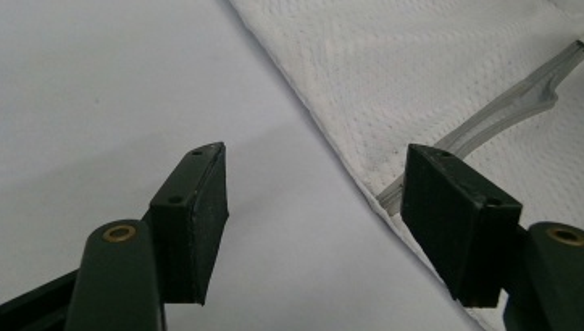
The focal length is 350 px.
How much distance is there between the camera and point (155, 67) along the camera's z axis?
0.517ft

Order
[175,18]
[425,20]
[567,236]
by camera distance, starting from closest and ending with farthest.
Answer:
[567,236] → [175,18] → [425,20]

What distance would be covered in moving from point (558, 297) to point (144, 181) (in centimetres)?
13.1

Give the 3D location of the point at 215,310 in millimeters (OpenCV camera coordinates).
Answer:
(-29, 54, 130)

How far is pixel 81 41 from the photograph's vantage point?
0.150 metres

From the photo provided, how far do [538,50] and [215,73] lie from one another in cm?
23.9

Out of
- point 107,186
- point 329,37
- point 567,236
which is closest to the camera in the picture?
point 567,236

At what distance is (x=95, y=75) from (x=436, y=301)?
0.596 ft

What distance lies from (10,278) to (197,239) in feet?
0.274

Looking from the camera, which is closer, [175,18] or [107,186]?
[107,186]

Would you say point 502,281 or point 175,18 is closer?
point 502,281

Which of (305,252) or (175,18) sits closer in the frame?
(305,252)

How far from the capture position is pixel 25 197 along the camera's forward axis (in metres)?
0.122

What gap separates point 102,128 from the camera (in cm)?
14.0

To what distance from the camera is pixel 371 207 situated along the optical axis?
16.9 centimetres

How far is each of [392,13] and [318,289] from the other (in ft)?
0.564

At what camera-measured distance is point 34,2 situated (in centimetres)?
14.9

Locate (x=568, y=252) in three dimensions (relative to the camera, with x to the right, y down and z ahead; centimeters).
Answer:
(5.0, 1.6, 6.5)

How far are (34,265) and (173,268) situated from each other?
0.075m

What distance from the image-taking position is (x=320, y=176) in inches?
6.51

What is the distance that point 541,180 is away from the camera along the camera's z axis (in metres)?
0.214

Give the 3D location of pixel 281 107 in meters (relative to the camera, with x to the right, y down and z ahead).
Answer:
(-0.005, -0.029, 0.172)

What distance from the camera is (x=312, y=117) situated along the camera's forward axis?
175 mm
